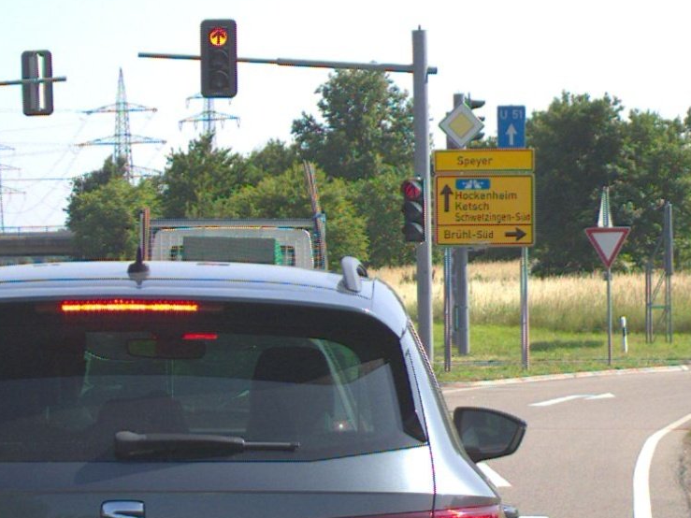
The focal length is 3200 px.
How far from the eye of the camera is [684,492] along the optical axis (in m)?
24.7

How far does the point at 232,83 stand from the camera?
57307 millimetres

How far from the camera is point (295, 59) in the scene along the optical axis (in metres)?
57.7

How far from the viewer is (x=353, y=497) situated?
6639 millimetres

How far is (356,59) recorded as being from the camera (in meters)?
57.8

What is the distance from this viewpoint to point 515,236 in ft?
183

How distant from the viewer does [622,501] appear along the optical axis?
23.7m

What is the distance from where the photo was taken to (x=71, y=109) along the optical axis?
68.7m
